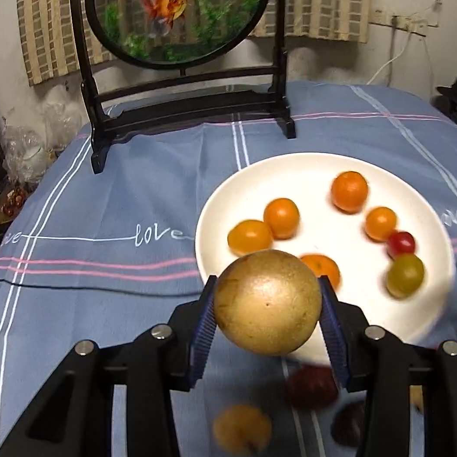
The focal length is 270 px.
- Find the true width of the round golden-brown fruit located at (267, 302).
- 4.3 centimeters
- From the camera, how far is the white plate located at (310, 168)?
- 33.1 centimeters
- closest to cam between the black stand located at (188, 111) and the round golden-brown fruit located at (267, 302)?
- the round golden-brown fruit
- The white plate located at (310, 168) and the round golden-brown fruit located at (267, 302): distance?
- 25.8 centimeters
